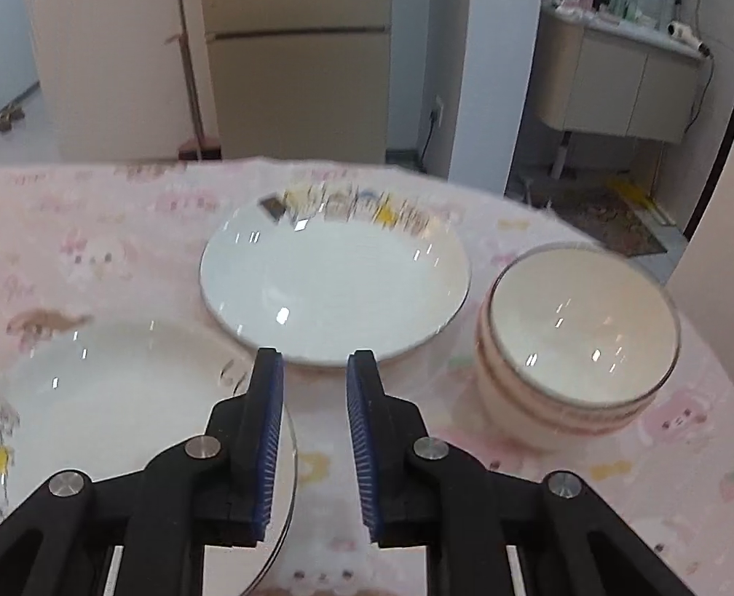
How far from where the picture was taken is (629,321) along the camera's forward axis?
9.63 inches

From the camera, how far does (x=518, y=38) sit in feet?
3.89

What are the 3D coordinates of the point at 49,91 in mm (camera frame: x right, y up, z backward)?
(-1386, 888, -1443)

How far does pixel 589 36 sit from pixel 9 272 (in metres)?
1.62

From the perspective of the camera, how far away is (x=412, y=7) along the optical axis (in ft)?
4.86

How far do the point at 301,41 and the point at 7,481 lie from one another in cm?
120.6

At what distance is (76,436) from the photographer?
0.24 meters

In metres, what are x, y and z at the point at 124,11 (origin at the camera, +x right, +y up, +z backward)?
(-0.904, 1.087, -1.261)

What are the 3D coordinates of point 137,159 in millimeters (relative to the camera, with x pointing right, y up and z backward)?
(-1015, 606, -1728)

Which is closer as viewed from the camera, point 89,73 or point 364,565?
point 364,565

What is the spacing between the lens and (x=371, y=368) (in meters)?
0.11

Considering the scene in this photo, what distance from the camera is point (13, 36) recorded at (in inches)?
85.93

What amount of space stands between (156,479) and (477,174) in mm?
1627

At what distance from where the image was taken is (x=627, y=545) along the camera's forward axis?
0.184 ft

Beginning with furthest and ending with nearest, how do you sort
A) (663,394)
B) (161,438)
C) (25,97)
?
(25,97) → (663,394) → (161,438)

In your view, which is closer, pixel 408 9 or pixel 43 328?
pixel 43 328

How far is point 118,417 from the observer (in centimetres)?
25.2

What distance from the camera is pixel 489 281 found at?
37.8 centimetres

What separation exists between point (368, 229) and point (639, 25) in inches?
74.64

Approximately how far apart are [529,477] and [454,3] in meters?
1.44

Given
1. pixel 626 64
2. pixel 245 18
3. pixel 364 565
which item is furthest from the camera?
pixel 626 64

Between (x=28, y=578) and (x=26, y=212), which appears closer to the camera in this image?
(x=28, y=578)

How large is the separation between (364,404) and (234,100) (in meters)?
1.29
